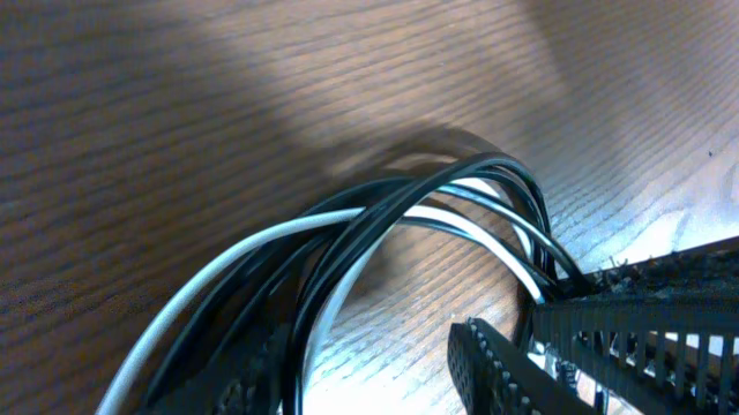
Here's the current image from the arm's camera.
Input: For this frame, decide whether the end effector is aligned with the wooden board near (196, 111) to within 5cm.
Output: no
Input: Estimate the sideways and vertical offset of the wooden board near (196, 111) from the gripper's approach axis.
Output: 4.0cm to the left / 5.4cm up
